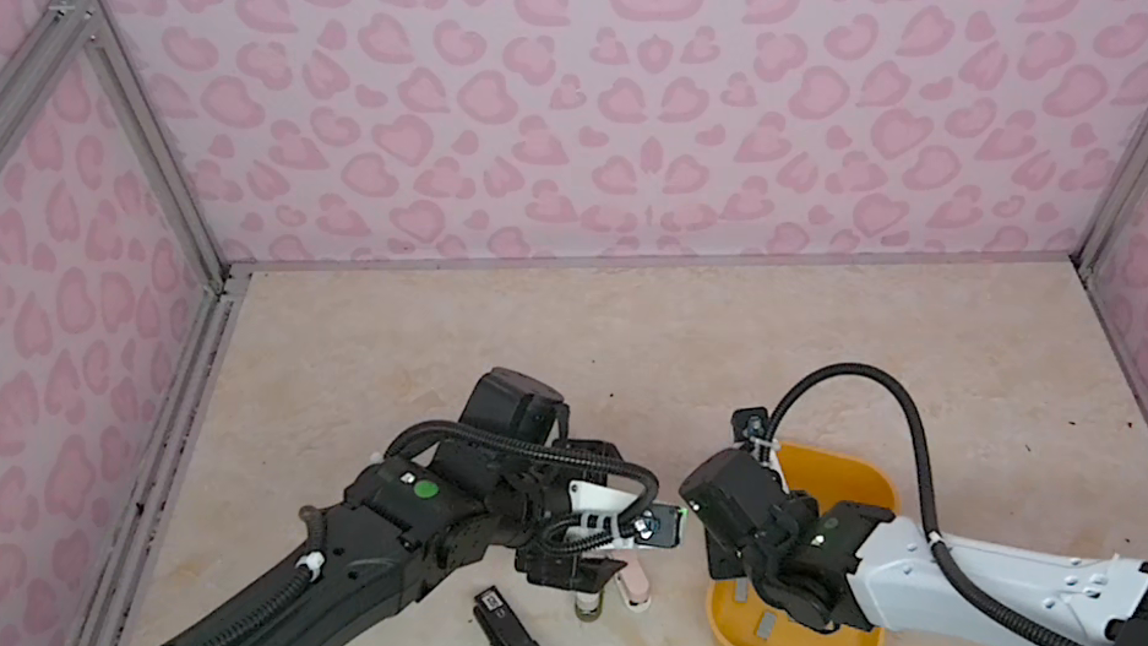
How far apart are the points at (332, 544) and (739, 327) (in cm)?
72.8
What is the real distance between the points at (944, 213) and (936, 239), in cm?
4.6
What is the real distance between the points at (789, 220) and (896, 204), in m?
0.14
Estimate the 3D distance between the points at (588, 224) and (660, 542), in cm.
63.9
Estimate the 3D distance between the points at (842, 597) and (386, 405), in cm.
63.4
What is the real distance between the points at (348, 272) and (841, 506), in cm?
79.9
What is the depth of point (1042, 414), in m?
1.08
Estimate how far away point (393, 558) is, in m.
0.54
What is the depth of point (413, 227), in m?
1.23
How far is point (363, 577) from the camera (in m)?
0.52
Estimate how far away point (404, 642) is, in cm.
91.9
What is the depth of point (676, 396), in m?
1.09
